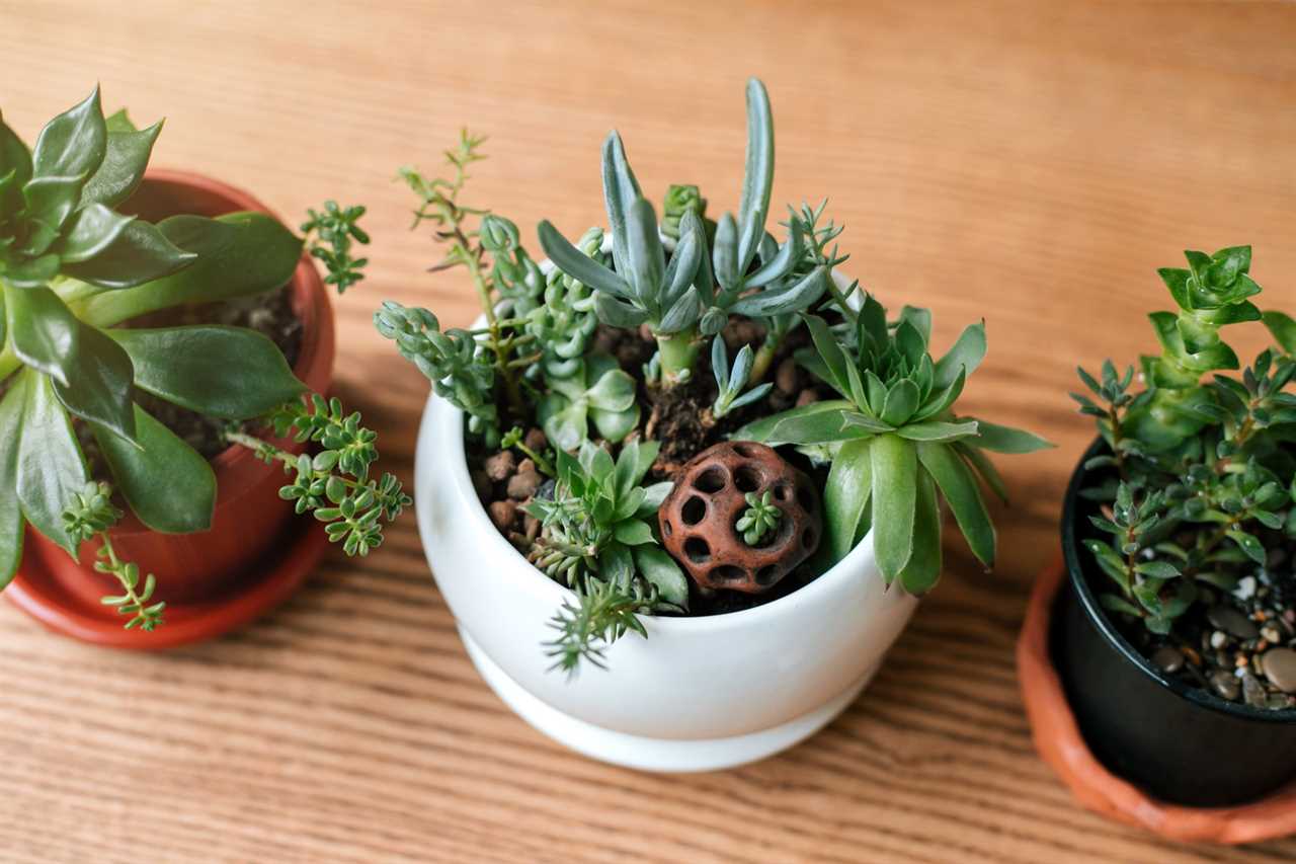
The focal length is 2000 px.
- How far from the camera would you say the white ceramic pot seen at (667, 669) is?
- approx. 540 mm
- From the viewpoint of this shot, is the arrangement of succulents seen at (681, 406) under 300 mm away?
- no
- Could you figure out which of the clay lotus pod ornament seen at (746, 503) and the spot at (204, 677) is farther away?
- the spot at (204, 677)
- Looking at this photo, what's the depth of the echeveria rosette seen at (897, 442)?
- approx. 538 mm
